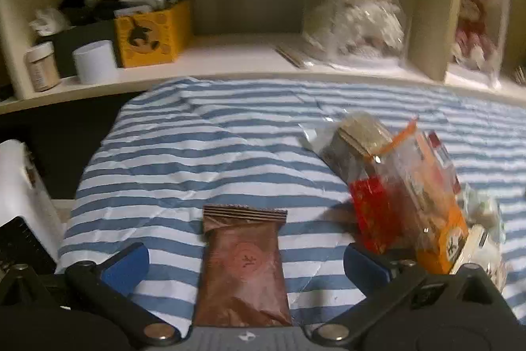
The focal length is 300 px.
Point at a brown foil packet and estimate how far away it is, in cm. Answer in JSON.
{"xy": [243, 268], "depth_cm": 16.6}
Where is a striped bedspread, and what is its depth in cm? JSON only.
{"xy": [188, 161], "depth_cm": 25.3}
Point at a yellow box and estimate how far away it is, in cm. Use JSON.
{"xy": [152, 34], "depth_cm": 41.1}
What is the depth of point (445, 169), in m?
0.211
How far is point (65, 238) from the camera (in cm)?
20.0
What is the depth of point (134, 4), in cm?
38.3
